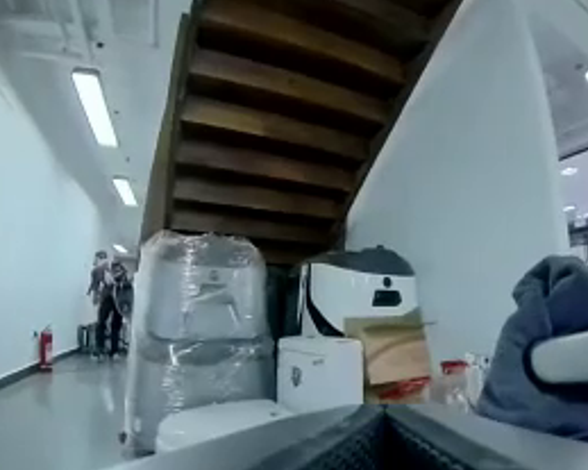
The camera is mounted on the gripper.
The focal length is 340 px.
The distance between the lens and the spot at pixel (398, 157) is seven feet.
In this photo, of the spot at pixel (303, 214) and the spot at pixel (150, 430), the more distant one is the spot at pixel (303, 214).
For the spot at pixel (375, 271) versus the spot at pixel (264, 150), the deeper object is the spot at pixel (264, 150).
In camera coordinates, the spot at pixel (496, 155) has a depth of four feet.
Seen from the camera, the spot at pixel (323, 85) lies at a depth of six feet.
